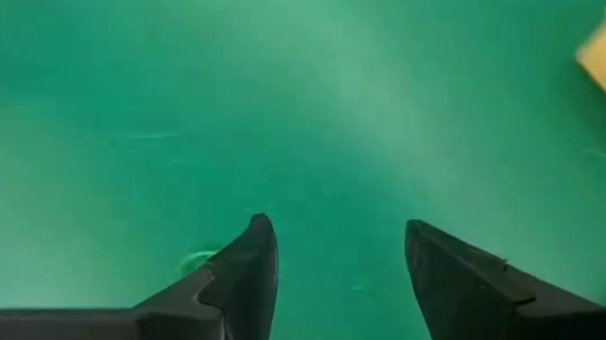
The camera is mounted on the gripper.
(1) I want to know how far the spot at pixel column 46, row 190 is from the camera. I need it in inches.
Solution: 11
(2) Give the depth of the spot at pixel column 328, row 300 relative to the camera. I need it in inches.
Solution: 9
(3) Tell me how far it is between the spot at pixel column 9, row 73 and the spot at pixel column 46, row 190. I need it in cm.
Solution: 10
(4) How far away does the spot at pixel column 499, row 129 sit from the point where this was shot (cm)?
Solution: 22
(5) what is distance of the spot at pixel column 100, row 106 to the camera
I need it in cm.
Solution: 27
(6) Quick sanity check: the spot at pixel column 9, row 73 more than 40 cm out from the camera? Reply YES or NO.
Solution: NO.
